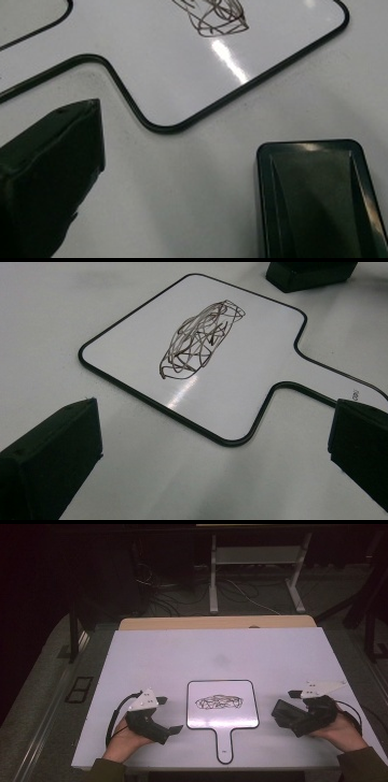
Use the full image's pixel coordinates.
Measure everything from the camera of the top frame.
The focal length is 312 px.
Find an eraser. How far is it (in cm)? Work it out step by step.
Location: (322, 200)
Edges: (261, 202), (375, 198)
Span in pixels = sqrt((375 - 261)^2 + (202 - 198)^2) = 114 px
Actual span: about 4.7 cm
Distance from the camera = focal length * actual span / span in pixels = 312 * 4.7 / 114 = 12.9 cm
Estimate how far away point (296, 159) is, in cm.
13.9
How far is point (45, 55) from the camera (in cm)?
20.7
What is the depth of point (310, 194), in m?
0.131
